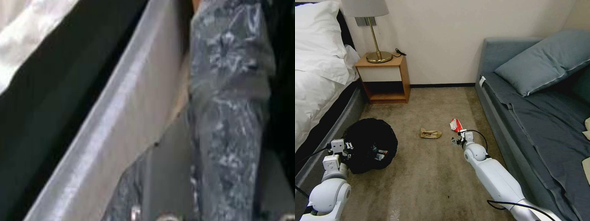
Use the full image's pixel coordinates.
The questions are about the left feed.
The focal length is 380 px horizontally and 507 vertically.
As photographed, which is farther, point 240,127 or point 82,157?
point 82,157

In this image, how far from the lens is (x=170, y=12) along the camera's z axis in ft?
3.01

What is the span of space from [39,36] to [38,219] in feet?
0.57

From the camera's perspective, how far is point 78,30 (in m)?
0.62

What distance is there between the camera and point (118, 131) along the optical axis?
618mm

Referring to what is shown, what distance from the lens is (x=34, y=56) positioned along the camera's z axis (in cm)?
52.0

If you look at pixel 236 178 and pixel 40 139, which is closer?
pixel 236 178

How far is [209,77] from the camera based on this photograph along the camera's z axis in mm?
111

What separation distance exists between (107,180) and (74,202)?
8.6cm

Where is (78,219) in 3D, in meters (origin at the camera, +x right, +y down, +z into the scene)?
(-0.093, 0.111, 0.506)

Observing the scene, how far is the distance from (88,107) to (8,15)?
0.23 m

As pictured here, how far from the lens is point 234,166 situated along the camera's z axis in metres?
0.10

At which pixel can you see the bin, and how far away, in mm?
(234,119), 100 mm

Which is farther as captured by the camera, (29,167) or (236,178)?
(29,167)

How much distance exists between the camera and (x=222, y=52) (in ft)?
0.37

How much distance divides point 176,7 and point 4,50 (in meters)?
0.60

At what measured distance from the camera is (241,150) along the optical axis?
96mm

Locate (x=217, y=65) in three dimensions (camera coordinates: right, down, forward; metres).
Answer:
(0.021, -0.010, 0.112)
